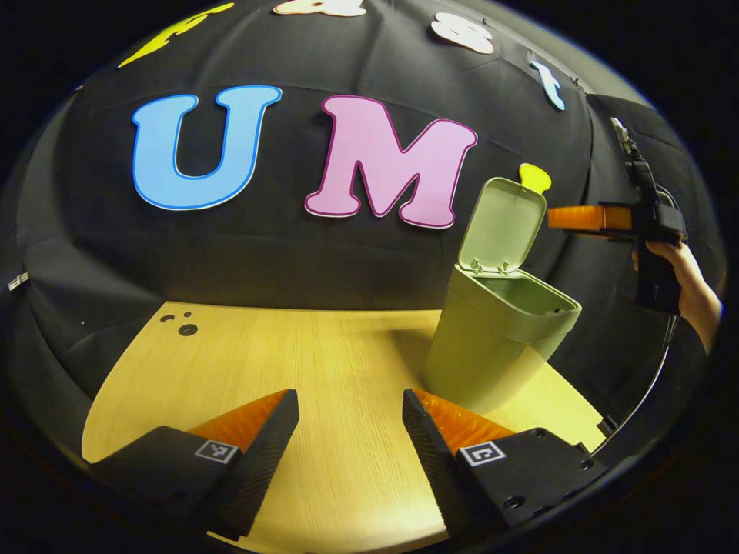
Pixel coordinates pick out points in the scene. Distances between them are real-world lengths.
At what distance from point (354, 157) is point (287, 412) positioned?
467mm

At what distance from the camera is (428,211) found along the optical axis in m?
0.519

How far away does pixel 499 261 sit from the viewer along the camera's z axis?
0.441 meters

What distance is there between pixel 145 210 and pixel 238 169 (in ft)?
0.803

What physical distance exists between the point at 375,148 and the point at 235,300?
51.7cm

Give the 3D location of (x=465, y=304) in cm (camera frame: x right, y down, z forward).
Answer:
(15.0, 4.7, 36.3)

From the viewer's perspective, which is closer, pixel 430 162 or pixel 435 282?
pixel 430 162

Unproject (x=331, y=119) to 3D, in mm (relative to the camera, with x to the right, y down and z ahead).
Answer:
(-63, -334, 369)

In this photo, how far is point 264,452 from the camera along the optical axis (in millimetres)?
70

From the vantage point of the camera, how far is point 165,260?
43.8 cm

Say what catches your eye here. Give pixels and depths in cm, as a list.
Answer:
- wooden table [319, 354]: 49.1 cm
- green desktop bin [496, 346]: 29.3 cm

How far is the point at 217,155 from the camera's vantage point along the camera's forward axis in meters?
0.339

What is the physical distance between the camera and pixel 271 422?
3.66 inches

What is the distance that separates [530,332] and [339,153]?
0.459 m

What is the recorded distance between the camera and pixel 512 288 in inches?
18.20

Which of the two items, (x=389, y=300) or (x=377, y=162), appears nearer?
(x=377, y=162)

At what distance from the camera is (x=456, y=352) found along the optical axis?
0.380 meters

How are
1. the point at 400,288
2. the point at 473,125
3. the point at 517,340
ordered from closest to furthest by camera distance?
the point at 517,340 → the point at 473,125 → the point at 400,288
